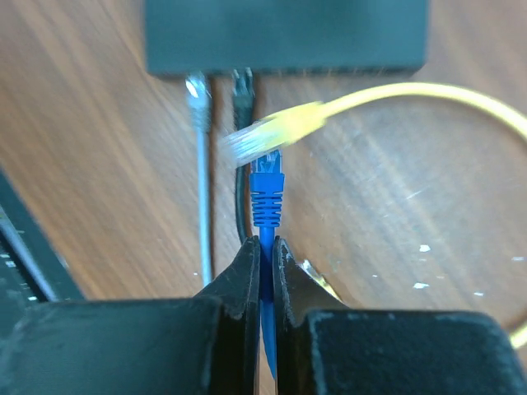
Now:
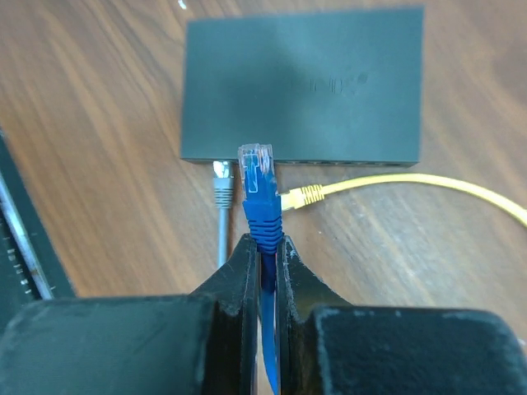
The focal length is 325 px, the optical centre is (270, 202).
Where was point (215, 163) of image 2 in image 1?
[188, 78]
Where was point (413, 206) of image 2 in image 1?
[414, 120]
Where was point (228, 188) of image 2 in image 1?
[205, 107]
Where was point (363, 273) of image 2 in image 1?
[358, 197]
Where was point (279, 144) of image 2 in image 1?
[262, 52]
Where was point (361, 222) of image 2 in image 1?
[356, 141]
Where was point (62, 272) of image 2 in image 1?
[28, 214]
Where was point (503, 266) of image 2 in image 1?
[507, 182]
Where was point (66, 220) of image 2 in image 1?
[23, 156]
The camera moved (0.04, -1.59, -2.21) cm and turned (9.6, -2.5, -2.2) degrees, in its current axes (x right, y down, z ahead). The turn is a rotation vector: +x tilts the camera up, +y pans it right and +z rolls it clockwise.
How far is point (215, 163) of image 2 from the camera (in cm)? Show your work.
Match in image 1: (188, 78)
Lens distortion: small
Corrected for the turn = (188, 78) rotated by (-9.6, 2.5, 2.2) degrees = (210, 135)
Disparity in y = 135 - 163 = -28 px
Pixels from centre = 135 - 202 = -67 px
Depth = (focal length * move down - pixels from centre * move ahead) / disparity = (325 * (-1.59) - (-67) * (-2.21)) / (-28) = (-516.75 - 148.07) / (-28) = -664.82 / (-28) = 23.7 cm
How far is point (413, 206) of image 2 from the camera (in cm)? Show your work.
Match in image 1: (414, 120)
Lens distortion: small
Corrected for the turn = (414, 120) rotated by (-9.6, 2.5, 2.2) degrees = (429, 181)
Disparity in y = 181 - 206 = -25 px
Pixels from centre = 181 - 202 = -21 px
Depth = (focal length * move down - pixels from centre * move ahead) / disparity = (325 * (-1.59) - (-21) * (-2.21)) / (-25) = (-516.75 - 46.41) / (-25) = -563.16 / (-25) = 22.5 cm
